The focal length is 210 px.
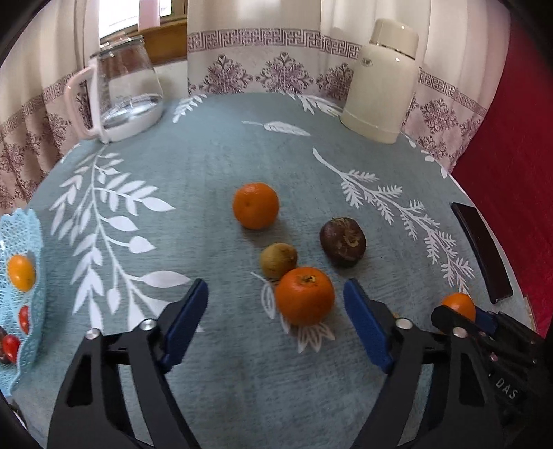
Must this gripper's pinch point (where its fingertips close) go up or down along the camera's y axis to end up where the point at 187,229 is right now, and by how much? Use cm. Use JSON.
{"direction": "up", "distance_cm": 3.1}

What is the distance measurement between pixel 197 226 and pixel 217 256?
0.037 m

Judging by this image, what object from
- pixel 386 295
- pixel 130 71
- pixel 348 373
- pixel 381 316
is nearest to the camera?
pixel 381 316

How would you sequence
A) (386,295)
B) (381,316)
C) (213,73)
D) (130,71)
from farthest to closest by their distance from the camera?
(213,73)
(130,71)
(386,295)
(381,316)

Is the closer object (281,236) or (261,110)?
(281,236)

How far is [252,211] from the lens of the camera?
167 mm

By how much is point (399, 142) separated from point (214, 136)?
346 mm

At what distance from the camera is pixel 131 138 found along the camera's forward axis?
28.5 cm

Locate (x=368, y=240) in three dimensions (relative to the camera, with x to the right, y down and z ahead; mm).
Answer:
(89, 14, 186)

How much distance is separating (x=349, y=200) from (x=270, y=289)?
131mm

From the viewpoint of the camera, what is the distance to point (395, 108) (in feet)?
0.955

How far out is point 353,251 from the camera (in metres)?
0.157

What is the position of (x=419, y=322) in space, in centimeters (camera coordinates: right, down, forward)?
(12.1, 8.1, 13.4)

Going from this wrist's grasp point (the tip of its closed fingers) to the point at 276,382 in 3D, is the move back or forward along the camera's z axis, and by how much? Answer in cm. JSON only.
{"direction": "back", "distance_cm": 2.3}

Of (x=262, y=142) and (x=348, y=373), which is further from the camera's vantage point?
(x=262, y=142)

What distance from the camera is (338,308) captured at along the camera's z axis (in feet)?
0.473

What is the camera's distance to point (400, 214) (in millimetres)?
213

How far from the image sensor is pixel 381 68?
0.805ft

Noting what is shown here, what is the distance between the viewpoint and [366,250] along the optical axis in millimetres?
180

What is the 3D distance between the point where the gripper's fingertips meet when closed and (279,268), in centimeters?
1.5

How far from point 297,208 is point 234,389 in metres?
0.164

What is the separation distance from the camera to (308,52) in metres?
0.390

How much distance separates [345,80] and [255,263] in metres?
0.583

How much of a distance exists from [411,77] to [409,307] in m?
0.365

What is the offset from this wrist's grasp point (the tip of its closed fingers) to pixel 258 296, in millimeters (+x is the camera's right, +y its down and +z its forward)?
(-11, 16, 16)

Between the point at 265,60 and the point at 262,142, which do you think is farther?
the point at 265,60

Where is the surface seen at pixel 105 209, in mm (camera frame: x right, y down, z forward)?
(-189, -19, 183)
